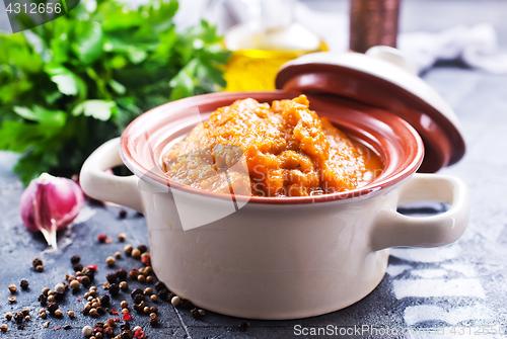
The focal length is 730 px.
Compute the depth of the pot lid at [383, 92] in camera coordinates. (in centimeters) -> 30.7 centimeters.
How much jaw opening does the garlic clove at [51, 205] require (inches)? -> 1.0 inches.
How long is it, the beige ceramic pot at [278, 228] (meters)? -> 0.139 meters.
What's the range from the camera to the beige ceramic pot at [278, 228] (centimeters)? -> 25.1 centimeters.
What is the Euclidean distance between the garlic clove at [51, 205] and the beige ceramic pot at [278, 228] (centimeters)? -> 11.6 centimeters.
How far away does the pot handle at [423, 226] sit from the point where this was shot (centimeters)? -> 26.1 centimeters.
